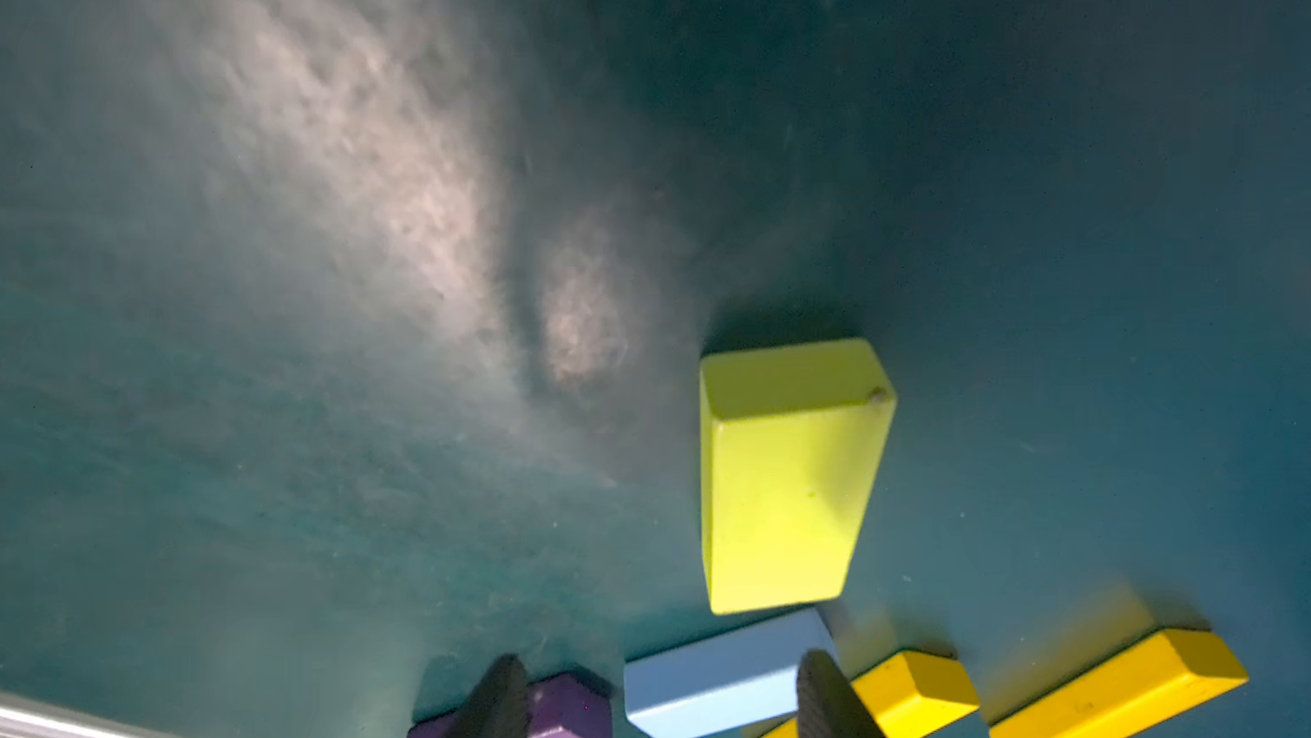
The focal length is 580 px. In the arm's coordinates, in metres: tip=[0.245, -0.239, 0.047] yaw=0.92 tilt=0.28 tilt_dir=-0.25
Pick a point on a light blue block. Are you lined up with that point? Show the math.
Light blue block: pixel (710, 687)
Spot straight below the gripper: (645, 464)
Error right in the image ≈ 0.014 m
Error up in the image ≈ -0.076 m
Image right, in the arm's axes = (cos(yaw), sin(yaw)) = (cos(0.92), sin(0.92)) = (0.606, 0.796)
Image up, in the arm's axes = (-sin(yaw), cos(yaw)) = (-0.796, 0.606)
Move = error right × image right + error up × image up = 0.014 × (0.606, 0.796) + (-0.076) × (-0.796, 0.606) = (0.069, -0.035) m
Goal = tip + move = (0.245, -0.239) + (0.069, -0.035) = (0.314, -0.274) m
Length of the move = √(0.069² + (-0.035)²) = 0.077 m
Lined up (within 0.02 m)? 0.077 ≥ 0.02, so no
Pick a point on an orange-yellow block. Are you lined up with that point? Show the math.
Orange-yellow block: pixel (1178, 668)
Spot straight below the gripper: (645, 464)
Error right in the image ≈ 0.169 m
Error up in the image ≈ -0.105 m
Image right, in the arm's axes = (cos(yaw), sin(yaw)) = (cos(0.92), sin(0.92)) = (0.606, 0.796)
Image up, in the arm's axes = (-sin(yaw), cos(yaw)) = (-0.796, 0.606)
Move = error right × image right + error up × image up = 0.169 × (0.606, 0.796) + (-0.105) × (-0.796, 0.606) = (0.186, 0.071) m
Goal = tip + move = (0.245, -0.239) + (0.186, 0.071) = (0.431, -0.168) m
Length of the move = √(0.186² + 0.071²) = 0.199 m
Lined up (within 0.02 m)? 0.199 ≥ 0.02, so no
